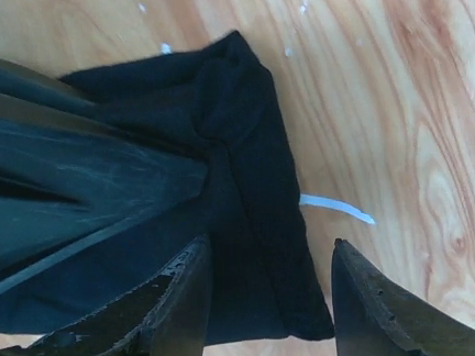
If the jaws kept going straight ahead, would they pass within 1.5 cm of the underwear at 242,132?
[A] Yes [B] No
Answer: B
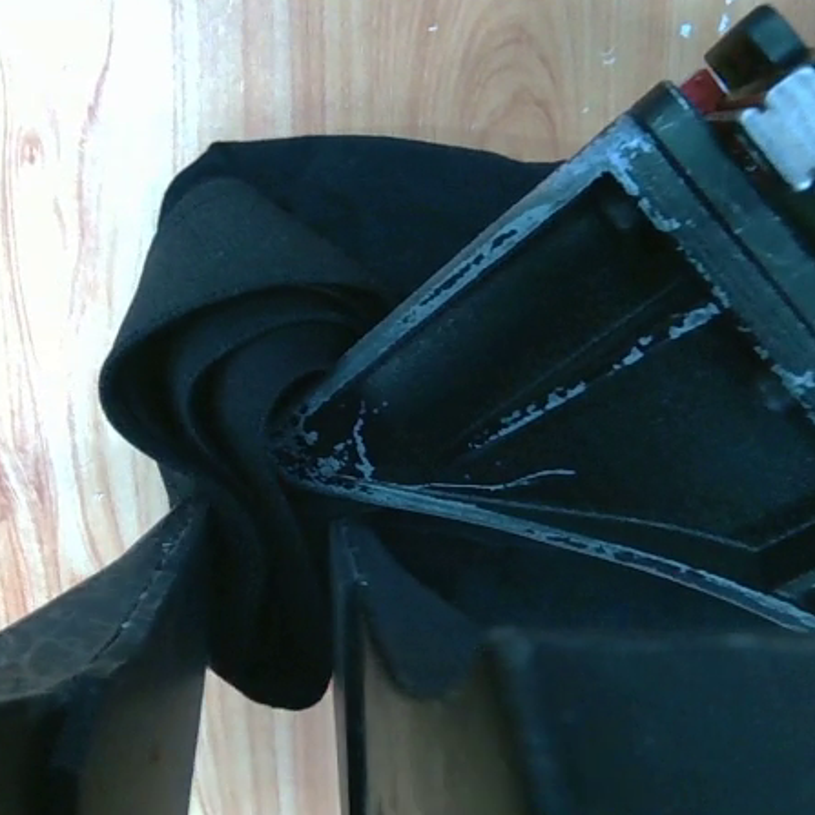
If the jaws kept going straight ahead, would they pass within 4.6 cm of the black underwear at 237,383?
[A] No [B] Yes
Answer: B
